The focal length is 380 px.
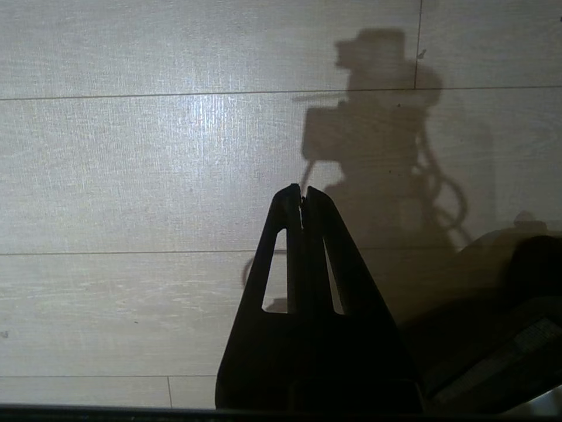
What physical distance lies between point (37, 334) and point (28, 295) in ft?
0.204

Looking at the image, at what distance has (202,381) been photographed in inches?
21.65

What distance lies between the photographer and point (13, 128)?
0.440 m

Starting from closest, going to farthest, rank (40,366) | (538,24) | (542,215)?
(538,24) < (542,215) < (40,366)

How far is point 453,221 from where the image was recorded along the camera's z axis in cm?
48.4

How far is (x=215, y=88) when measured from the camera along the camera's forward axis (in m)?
0.432

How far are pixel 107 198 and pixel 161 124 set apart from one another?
0.117 meters

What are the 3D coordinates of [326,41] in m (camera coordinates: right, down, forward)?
(0.050, -0.186, 0.421)

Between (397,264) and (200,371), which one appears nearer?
(397,264)

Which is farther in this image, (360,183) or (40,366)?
(40,366)

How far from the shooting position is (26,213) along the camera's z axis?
1.546 feet

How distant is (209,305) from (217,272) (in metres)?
0.051

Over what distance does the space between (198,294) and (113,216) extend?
0.149m

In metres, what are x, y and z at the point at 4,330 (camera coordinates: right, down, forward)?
(-0.392, 0.169, 0.522)

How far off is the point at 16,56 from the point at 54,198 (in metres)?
0.166

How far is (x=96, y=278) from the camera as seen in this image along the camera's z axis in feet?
1.634

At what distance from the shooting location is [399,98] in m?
0.440

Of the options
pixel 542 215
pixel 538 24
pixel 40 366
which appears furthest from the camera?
pixel 40 366

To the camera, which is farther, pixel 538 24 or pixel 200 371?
pixel 200 371

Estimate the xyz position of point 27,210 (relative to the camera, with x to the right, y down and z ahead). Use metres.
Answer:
(-0.321, -0.001, 0.470)

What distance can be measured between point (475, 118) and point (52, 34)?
48.7 centimetres

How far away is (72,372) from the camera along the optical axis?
0.543m

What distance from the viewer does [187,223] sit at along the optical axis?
18.79 inches
